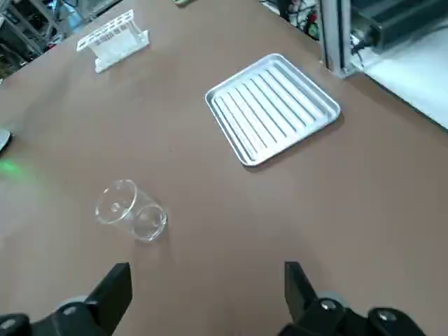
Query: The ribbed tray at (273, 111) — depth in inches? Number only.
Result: 21.2
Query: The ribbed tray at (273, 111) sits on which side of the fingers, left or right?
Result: right
